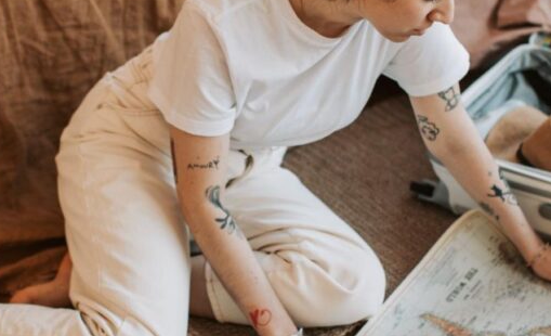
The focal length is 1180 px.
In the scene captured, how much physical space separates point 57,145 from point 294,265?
19.5 inches

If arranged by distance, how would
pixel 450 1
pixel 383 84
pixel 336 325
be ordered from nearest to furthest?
pixel 450 1
pixel 336 325
pixel 383 84

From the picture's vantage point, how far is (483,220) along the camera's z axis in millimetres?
1914

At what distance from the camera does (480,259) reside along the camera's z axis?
185cm

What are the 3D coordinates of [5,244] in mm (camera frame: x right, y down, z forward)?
(-424, 120, 1843)

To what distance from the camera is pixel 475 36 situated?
2266mm

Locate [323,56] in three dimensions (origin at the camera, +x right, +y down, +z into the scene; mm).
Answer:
(63, -148, 1575)

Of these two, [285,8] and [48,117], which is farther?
[48,117]

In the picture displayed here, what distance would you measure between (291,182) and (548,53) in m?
0.63

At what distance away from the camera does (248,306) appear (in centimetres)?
159

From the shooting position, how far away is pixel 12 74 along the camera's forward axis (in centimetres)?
183

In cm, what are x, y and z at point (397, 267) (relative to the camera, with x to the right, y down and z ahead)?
(19, 16, 188)

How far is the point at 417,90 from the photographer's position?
1.70 metres

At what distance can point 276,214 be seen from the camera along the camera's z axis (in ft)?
5.67

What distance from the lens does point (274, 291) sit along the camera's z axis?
1653mm

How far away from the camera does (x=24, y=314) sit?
5.19ft

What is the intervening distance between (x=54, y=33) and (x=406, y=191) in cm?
66

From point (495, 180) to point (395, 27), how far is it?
0.43 m

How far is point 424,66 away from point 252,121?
257 millimetres

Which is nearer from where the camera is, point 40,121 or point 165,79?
point 165,79

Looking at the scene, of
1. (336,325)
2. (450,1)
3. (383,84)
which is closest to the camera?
(450,1)

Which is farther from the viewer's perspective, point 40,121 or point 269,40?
point 40,121

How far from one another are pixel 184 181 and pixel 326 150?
0.63m
